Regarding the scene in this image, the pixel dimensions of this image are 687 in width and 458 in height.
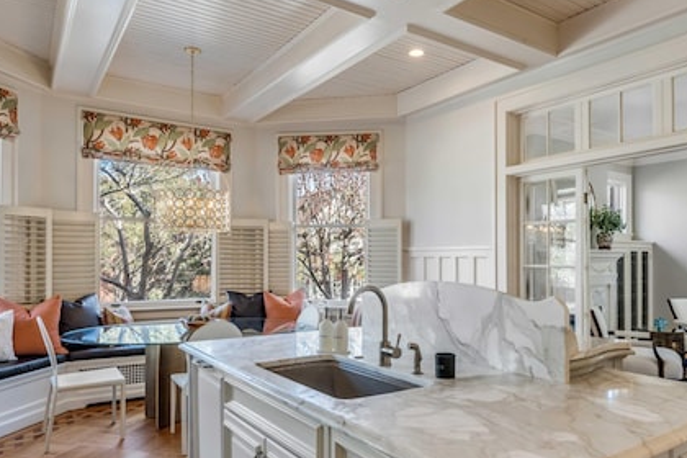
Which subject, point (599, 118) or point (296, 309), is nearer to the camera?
point (599, 118)

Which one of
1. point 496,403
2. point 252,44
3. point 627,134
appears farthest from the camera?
point 252,44

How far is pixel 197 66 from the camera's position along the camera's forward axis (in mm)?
4571

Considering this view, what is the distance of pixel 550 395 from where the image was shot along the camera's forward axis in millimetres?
1486

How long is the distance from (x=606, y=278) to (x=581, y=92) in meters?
3.45

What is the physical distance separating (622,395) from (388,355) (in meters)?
0.82

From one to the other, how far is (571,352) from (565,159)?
2.54 metres

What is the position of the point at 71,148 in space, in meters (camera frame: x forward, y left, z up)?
(4.85, 2.49, 0.73)

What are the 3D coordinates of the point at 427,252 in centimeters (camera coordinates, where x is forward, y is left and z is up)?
(504, -83, -24)

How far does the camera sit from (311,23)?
3.78 meters

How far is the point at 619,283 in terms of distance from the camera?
6.81m

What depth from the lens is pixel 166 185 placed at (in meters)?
5.31

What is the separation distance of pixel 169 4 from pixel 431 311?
2710mm

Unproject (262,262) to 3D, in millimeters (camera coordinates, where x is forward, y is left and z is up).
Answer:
(5582, 870, -372)

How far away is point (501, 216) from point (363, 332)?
226cm

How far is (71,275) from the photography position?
4.72m

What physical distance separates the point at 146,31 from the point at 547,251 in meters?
3.48

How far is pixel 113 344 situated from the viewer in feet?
11.1

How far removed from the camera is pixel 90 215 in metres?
4.86

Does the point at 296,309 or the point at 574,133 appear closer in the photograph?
the point at 574,133

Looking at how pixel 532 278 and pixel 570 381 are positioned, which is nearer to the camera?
pixel 570 381

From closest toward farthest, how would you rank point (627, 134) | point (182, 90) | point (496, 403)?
point (496, 403), point (627, 134), point (182, 90)

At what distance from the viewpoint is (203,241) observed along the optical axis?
5.45m
